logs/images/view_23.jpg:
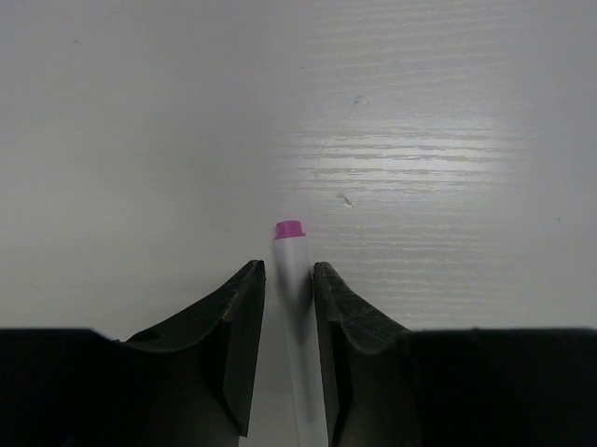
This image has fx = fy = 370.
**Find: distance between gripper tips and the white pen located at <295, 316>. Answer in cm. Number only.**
1.9

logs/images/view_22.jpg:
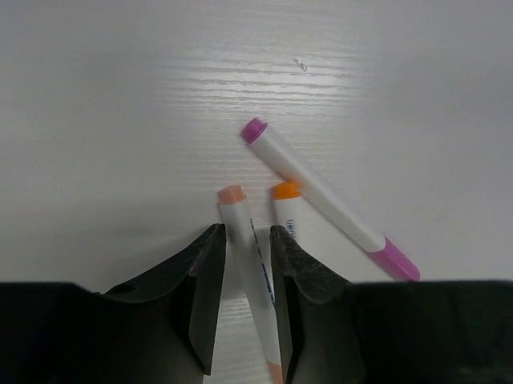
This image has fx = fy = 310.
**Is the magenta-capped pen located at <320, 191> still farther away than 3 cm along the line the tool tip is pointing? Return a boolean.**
false

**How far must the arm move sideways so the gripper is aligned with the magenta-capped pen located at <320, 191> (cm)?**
right by 3.6

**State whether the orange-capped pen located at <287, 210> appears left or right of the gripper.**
right

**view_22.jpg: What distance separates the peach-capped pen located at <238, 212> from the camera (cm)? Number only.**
14.4

